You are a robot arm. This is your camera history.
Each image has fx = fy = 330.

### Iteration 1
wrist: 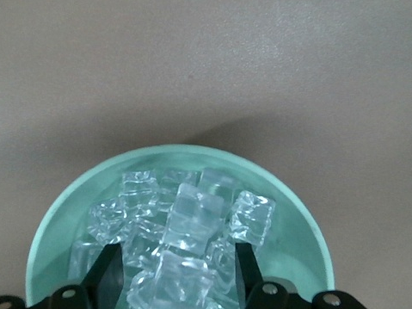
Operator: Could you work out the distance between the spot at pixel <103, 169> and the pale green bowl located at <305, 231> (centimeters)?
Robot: 9.8
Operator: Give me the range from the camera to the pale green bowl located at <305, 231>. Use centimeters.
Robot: 16.0
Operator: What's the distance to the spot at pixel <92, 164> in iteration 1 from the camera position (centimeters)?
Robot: 19.3
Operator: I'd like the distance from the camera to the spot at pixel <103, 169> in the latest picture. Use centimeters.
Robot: 15.0

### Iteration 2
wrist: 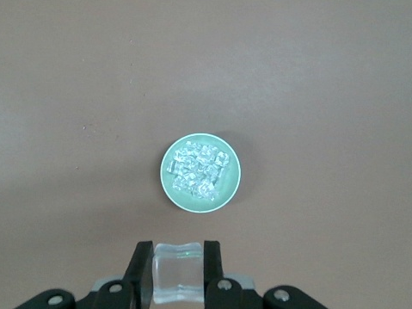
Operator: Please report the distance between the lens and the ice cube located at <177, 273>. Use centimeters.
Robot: 16.4
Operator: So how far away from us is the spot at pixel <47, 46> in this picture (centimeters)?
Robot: 58.5

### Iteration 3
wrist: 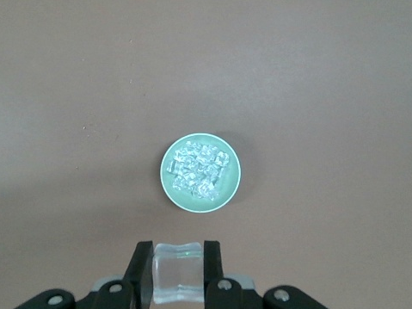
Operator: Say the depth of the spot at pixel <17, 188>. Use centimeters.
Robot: 61.1
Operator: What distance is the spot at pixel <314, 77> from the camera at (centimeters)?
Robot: 60.0
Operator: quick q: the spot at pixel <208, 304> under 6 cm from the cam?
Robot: No
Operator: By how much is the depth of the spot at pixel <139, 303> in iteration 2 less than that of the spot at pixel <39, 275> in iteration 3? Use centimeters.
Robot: 50.4
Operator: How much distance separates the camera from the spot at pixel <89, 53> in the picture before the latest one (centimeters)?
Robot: 58.8
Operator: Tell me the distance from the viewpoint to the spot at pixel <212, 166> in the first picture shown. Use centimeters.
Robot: 17.0
